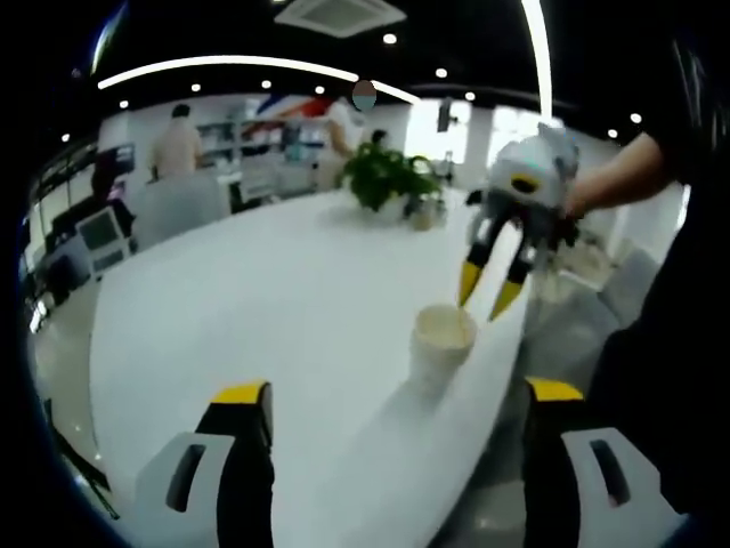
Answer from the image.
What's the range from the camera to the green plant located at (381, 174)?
73.6 centimeters
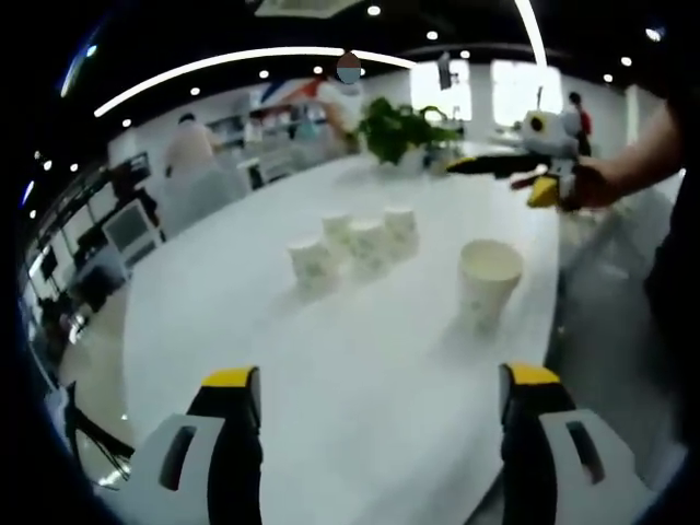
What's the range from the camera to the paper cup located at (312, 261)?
31.6 centimeters
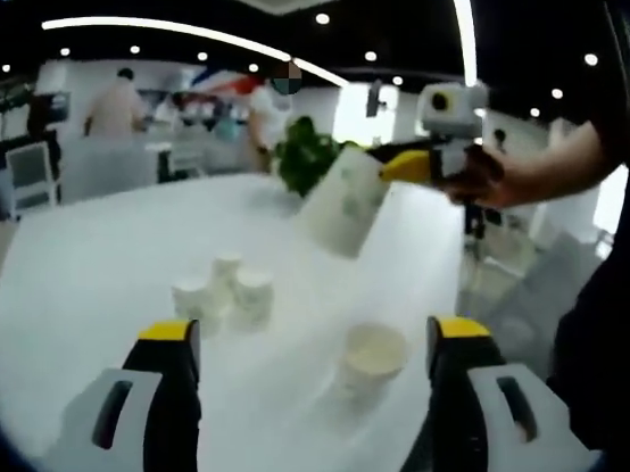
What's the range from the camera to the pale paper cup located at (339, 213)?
19.4 centimeters
